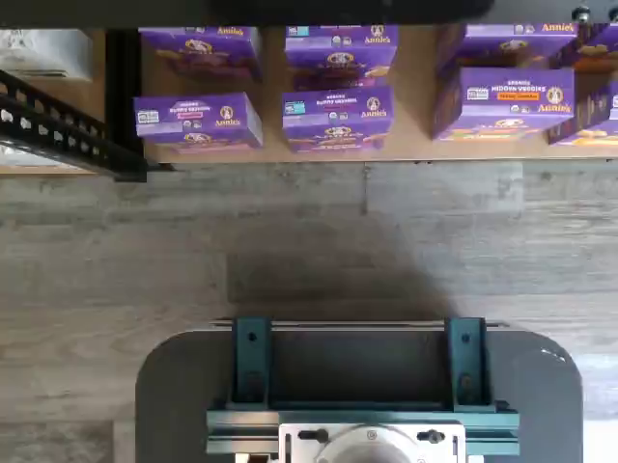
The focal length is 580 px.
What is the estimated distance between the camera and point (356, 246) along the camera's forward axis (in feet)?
3.27

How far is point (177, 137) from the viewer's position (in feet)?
2.51

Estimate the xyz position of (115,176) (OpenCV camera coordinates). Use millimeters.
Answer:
(-323, -105, 933)

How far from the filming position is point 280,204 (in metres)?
1.00

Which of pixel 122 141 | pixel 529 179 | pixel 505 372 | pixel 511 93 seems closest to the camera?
pixel 505 372

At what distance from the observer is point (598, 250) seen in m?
0.99

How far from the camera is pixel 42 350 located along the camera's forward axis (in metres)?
1.01

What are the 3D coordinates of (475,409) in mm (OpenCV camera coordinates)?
(162, 171, 599)

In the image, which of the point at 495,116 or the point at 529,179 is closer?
the point at 495,116

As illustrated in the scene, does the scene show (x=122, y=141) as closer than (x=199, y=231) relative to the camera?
Yes

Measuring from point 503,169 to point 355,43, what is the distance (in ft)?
1.32

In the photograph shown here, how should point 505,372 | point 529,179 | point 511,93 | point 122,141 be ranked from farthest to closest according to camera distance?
point 529,179
point 122,141
point 511,93
point 505,372

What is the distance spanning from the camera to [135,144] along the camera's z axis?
912mm

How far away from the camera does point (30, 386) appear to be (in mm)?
1015

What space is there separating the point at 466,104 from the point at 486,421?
37.2cm

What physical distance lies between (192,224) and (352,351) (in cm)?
45.1

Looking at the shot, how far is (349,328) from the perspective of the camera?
675 millimetres

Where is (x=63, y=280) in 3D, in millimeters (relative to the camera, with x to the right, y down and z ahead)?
(-439, 66, 1012)

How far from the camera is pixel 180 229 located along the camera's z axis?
3.305 feet

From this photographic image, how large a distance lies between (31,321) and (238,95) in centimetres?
58.7

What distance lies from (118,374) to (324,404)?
0.53 m

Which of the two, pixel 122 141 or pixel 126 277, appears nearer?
pixel 122 141

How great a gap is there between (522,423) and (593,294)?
42.1 centimetres
